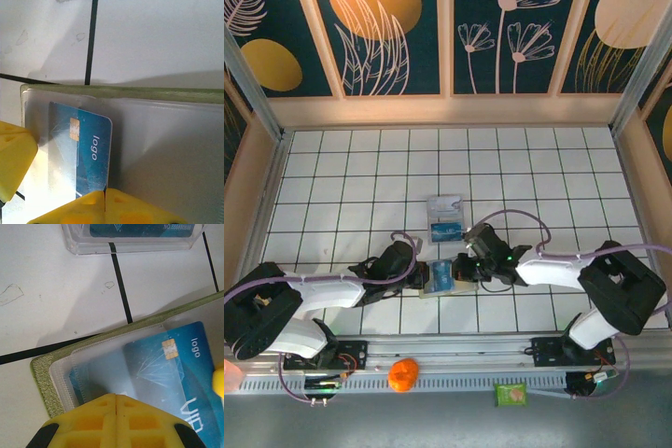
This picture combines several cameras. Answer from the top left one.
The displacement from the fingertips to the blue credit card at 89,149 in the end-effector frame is 0.7 cm to the left, 1.2 cm up and 2.4 cm forward.
